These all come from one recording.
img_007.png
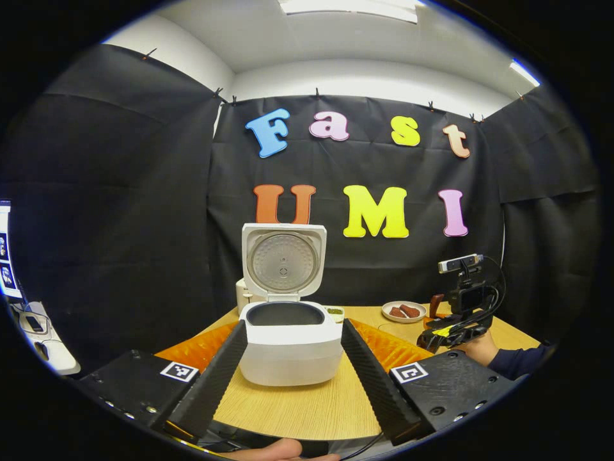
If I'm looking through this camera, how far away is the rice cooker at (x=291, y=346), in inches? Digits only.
11.2
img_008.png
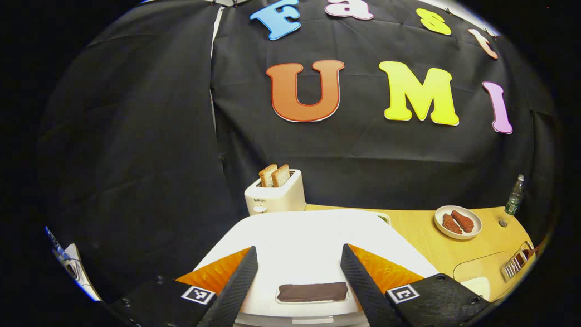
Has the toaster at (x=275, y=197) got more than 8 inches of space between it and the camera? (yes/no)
yes
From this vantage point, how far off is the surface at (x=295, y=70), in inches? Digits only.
23.6
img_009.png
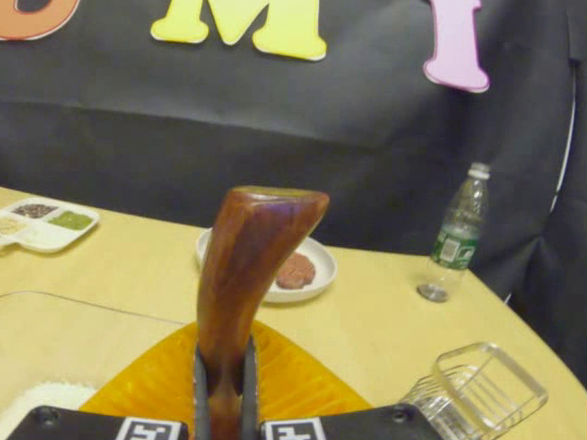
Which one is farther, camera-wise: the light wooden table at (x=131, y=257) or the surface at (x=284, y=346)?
light wooden table at (x=131, y=257)
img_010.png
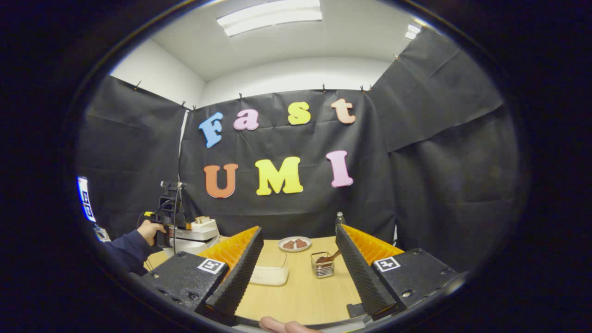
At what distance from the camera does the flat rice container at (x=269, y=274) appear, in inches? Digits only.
17.7
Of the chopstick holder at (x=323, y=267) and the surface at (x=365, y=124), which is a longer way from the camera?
surface at (x=365, y=124)
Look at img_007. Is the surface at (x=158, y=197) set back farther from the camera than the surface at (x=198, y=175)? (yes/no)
no
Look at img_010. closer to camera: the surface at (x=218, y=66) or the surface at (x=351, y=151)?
surface at (x=351, y=151)
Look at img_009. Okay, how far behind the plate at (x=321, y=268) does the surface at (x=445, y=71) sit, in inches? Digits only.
7.4
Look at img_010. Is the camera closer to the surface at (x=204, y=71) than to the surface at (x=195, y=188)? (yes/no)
no
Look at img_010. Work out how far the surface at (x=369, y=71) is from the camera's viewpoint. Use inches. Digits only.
62.8
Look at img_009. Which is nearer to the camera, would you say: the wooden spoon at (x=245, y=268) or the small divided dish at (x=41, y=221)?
wooden spoon
